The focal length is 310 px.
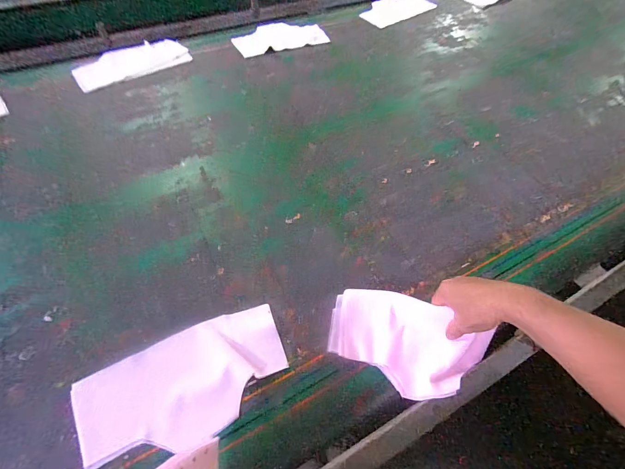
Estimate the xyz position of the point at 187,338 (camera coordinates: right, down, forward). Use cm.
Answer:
(-20.9, 17.3, 52.2)

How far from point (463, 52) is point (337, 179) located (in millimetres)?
788

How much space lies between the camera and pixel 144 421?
456 mm

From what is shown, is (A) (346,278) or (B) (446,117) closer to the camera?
(A) (346,278)

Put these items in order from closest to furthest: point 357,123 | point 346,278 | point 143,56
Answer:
1. point 346,278
2. point 357,123
3. point 143,56

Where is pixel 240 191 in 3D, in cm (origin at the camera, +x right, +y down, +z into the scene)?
(-16.6, -9.8, 71.7)

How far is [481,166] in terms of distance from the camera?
78.0cm

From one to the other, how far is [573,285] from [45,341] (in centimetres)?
99.6

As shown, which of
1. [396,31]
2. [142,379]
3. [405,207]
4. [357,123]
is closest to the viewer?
[142,379]

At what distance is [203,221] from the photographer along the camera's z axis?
660 mm

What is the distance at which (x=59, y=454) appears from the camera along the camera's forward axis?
477 mm

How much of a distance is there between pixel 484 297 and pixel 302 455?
0.346m

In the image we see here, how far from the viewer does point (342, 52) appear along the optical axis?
1.067m

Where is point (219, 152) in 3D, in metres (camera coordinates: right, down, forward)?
(-0.234, -0.206, 0.782)

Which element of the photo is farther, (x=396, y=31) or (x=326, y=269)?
(x=396, y=31)

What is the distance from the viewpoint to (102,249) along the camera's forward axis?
0.605 meters

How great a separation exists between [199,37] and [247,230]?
858 millimetres

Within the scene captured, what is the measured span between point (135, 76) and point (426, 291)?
3.377 feet

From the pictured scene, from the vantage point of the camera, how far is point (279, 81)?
975 mm

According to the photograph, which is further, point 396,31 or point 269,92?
point 396,31

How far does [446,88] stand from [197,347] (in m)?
1.012

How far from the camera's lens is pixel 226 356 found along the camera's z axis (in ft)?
1.673

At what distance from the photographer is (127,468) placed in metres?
0.440
